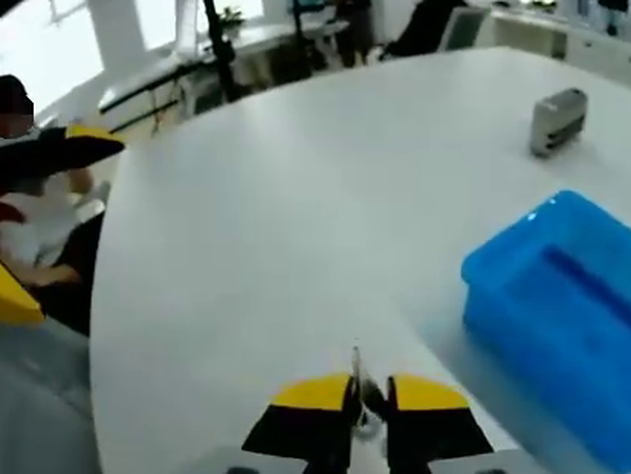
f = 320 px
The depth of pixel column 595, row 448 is 96 mm.
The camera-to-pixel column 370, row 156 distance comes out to 360 mm.
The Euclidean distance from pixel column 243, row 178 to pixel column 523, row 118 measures 404 mm.
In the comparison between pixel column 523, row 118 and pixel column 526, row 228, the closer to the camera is pixel column 526, row 228.
